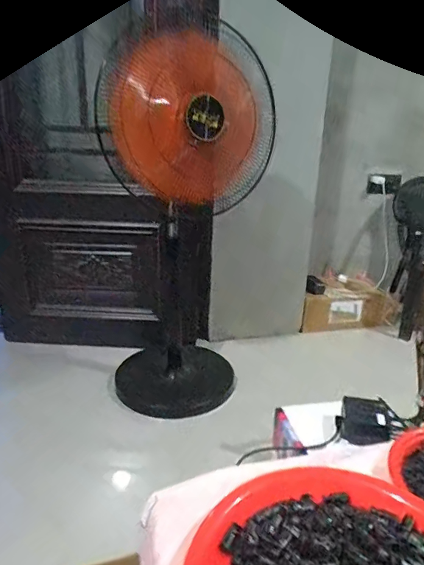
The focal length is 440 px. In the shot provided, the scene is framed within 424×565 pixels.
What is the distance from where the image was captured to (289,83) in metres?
1.331

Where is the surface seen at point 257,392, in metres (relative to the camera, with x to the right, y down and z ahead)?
(0.188, 0.450, 1.786)

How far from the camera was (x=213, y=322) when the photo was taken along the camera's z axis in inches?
64.30

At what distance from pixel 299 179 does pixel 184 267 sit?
491mm

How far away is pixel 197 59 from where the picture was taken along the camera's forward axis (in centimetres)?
101.7

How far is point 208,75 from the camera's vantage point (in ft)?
3.375

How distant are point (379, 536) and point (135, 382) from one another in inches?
44.93

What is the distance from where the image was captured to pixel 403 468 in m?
0.477

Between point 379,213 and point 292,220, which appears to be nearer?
point 292,220

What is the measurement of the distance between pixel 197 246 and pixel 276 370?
66.4 centimetres

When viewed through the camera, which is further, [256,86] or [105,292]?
[105,292]

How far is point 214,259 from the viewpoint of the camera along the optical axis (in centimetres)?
150.2

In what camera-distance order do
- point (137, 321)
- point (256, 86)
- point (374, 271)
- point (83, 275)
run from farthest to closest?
point (374, 271), point (137, 321), point (83, 275), point (256, 86)

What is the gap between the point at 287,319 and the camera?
1.723 meters

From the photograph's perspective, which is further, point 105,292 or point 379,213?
point 379,213

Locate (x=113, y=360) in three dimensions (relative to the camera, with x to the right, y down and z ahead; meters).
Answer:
(-0.379, 0.302, 1.681)

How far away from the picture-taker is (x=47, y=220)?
4.423 ft

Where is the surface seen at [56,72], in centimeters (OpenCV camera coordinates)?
(-42.9, -58.1, 120.7)

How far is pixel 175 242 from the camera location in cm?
137.2

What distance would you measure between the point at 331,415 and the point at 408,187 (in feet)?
4.307

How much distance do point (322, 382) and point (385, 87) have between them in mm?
1165

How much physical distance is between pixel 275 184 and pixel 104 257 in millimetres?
622

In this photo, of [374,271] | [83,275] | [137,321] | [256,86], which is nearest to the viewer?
[256,86]
